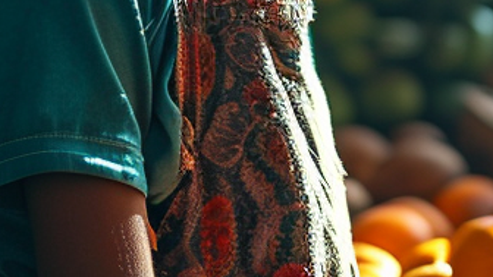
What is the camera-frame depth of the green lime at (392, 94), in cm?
354.9
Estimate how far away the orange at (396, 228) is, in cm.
268.9
